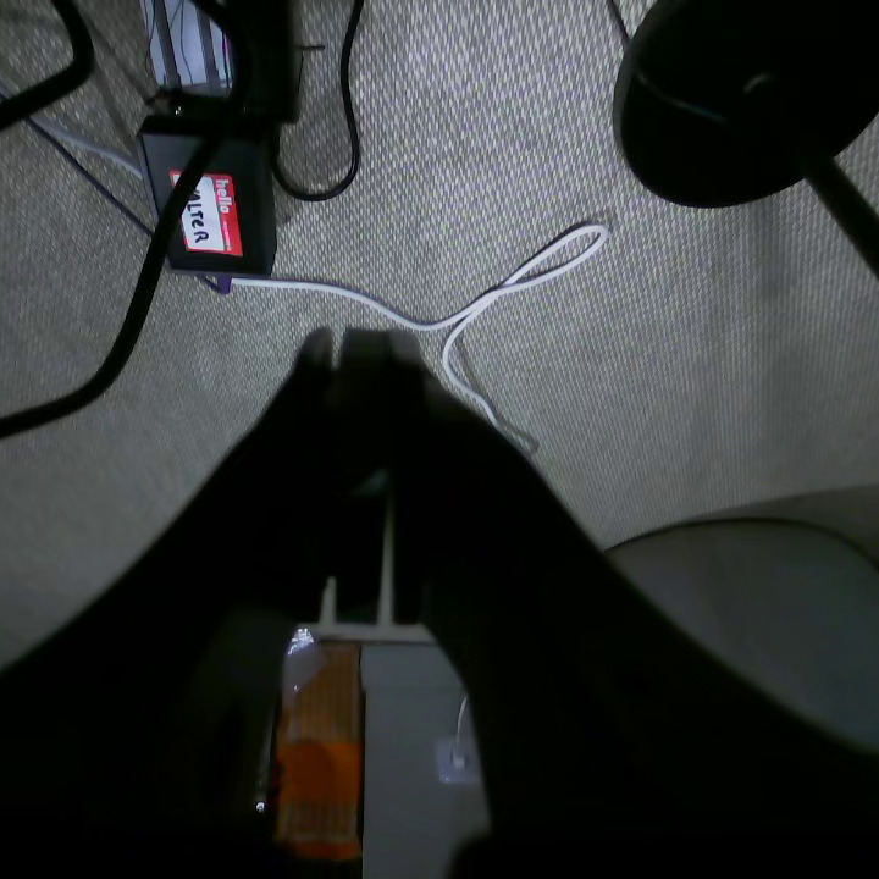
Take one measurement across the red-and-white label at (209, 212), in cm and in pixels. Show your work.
Real span ~ 6.6 cm
Opposite edges: (205, 175), (214, 253)
Span in the image = sqrt((214 - 205)**2 + (253 - 175)**2) = 79 px
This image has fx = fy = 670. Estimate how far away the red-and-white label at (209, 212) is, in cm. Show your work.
Depth = focal length * real span / span in the image = 670 * 6.6 / 79 = 56.0 cm
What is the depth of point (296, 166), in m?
0.616
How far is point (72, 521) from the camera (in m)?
1.085
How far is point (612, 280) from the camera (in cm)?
71.3
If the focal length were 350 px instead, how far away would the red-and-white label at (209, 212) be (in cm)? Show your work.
Depth = focal length * real span / span in the image = 350 * 6.6 / 79 = 29.2 cm
